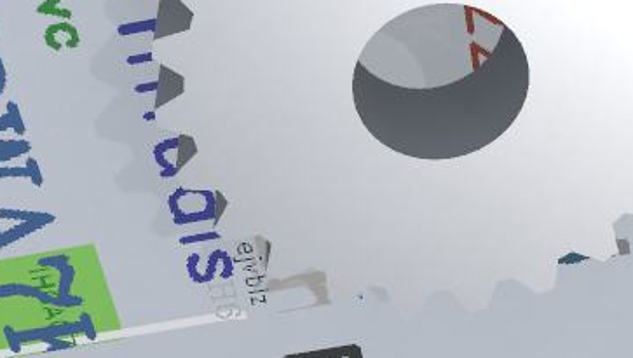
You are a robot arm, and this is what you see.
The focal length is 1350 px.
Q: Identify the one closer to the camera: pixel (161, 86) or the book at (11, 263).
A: pixel (161, 86)
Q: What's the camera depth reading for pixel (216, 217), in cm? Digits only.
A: 12.0
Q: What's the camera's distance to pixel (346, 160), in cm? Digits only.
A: 11.6
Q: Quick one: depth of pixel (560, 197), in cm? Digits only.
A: 11.9
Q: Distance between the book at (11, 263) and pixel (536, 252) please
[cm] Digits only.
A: 5.3
